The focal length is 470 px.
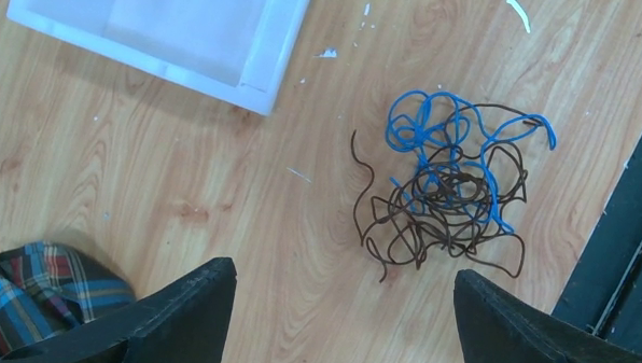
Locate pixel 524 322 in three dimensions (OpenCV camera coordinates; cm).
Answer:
(4.2, 2.9, 9.3)

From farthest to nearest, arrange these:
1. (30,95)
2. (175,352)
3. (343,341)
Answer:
(30,95)
(343,341)
(175,352)

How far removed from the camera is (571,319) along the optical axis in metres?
0.325

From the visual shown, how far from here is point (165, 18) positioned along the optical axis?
1.279 ft

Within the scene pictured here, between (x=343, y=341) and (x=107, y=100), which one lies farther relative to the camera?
(x=107, y=100)

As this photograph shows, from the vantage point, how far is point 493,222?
328 mm

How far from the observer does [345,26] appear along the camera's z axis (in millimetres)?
356

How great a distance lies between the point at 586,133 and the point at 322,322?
237mm

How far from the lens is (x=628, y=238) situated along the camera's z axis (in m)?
0.313

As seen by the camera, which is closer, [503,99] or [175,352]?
[175,352]

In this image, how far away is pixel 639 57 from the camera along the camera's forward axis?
0.306 m

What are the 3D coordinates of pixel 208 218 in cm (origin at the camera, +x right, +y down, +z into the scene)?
(-9.1, 3.0, 38.2)

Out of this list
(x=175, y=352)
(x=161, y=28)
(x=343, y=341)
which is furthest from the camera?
(x=161, y=28)

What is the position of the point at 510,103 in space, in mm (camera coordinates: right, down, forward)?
(134, -55, 327)

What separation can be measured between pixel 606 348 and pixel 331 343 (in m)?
0.297

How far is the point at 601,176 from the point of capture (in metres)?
0.311

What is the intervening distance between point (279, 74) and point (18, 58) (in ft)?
0.831

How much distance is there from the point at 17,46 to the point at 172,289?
16.18 inches

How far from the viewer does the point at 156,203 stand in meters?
0.394

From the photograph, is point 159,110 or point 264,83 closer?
point 264,83

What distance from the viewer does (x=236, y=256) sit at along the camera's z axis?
0.376 meters

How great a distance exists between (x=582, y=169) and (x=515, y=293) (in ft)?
0.324

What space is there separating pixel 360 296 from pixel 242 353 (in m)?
0.110
